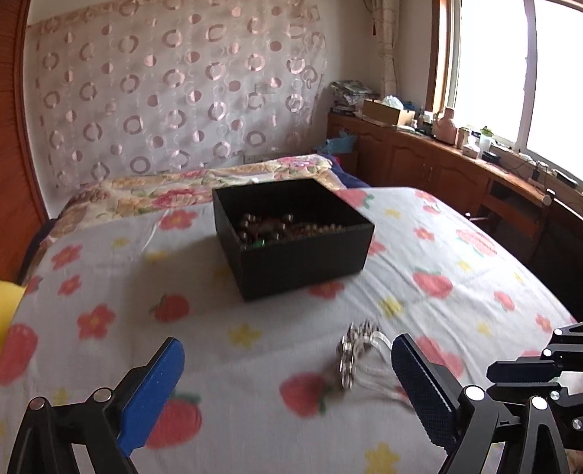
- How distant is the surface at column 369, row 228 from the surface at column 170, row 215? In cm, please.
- Roughly 27.2 centimetres.
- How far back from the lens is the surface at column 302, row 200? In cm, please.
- 33.3 centimetres from the camera.
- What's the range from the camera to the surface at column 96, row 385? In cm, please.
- About 13.5 centimetres from the camera.
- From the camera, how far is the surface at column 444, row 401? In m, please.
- The camera is 0.060 metres from the surface at column 444, row 401.
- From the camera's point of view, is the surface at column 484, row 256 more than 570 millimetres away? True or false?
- false
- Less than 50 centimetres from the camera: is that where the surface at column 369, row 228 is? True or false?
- true
